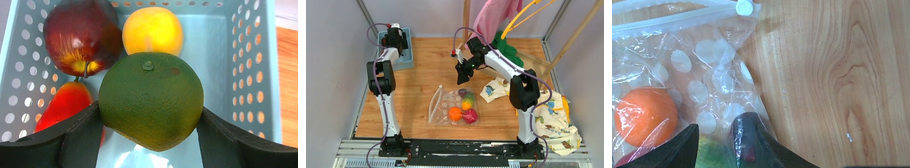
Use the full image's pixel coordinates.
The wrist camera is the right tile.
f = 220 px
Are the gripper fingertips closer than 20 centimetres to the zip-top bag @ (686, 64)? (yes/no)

Yes.

